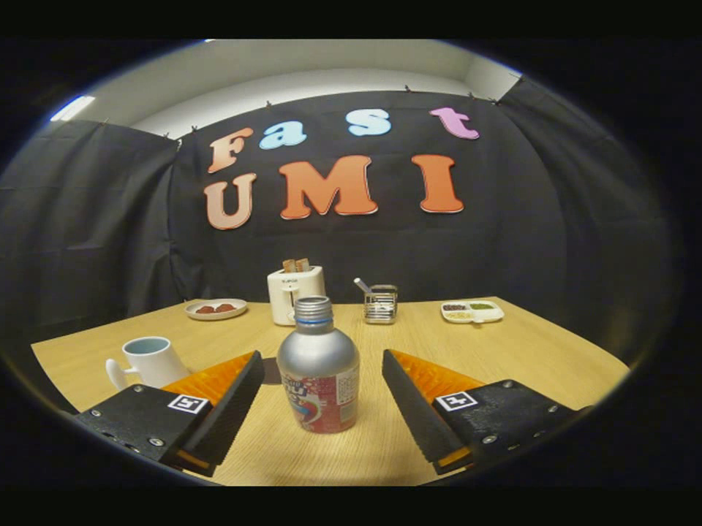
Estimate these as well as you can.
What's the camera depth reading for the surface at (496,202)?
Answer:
76.1 cm
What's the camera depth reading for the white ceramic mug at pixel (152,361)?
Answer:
19.9 cm
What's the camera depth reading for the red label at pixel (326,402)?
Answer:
17.9 cm
